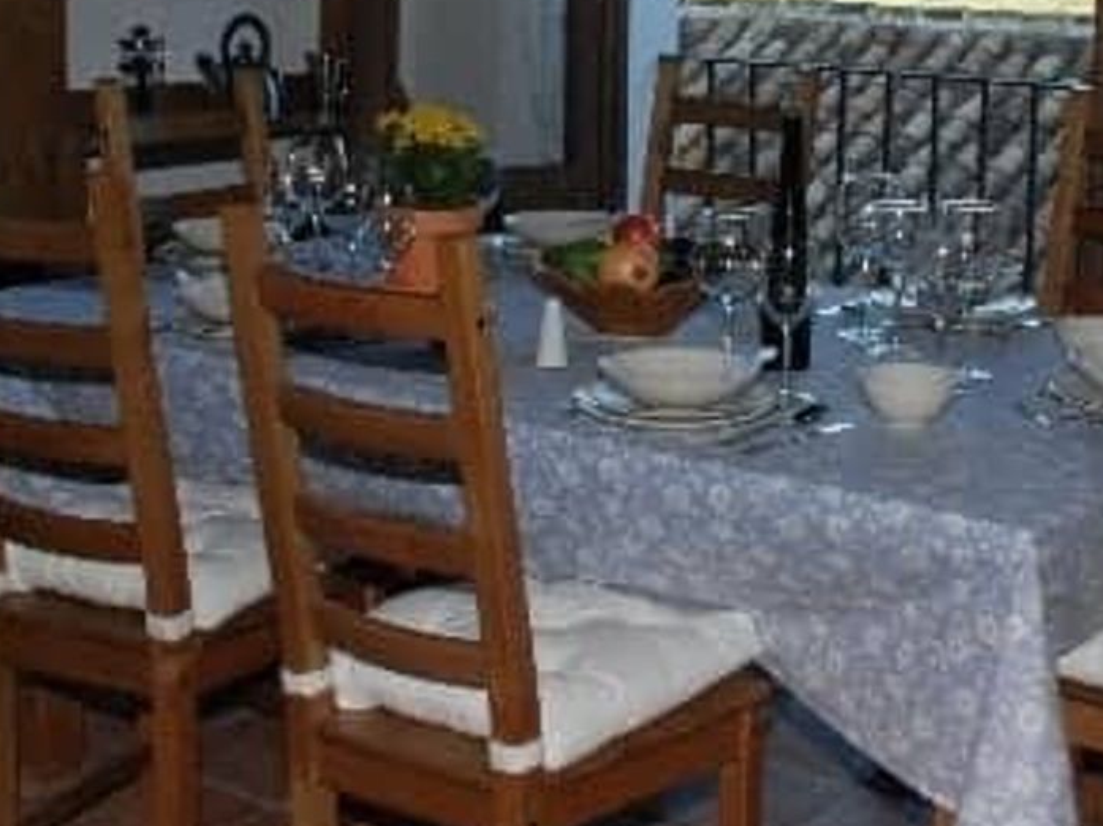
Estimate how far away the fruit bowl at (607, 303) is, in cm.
339.5
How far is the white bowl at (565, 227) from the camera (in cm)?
403.5
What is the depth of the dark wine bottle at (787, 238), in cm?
333.2
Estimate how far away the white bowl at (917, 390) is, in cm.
300.2
